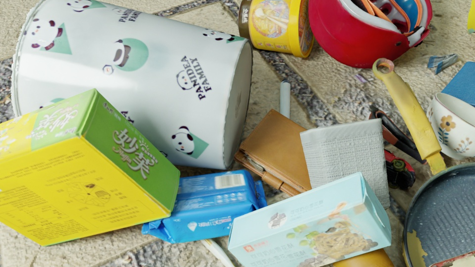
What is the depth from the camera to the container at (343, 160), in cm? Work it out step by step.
Edge pixels: (305, 159), (385, 159)
Physical span across the view ≈ 10.3 cm
Apparent span = 385 - 305 = 80 px
Focal length ≈ 450 px
Depth = focal length · physical span / apparent span = 450 · 10.3 / 80 = 57.9 cm
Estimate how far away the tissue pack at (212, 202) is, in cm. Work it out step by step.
Edge pixels: (143, 224), (266, 205)
Physical span across the view ≈ 16.2 cm
Apparent span = √((266 - 143)² + (224 - 205)²) = 124 px
Depth = focal length · physical span / apparent span = 450 · 16.2 / 124 = 58.8 cm
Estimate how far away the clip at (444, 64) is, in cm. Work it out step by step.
Edge pixels: (427, 67), (457, 55)
Physical span across the view ≈ 5.7 cm
Apparent span = √((457 - 427)² + (67 - 55)²) = 32 px
Depth = focal length · physical span / apparent span = 450 · 5.7 / 32 = 80.2 cm
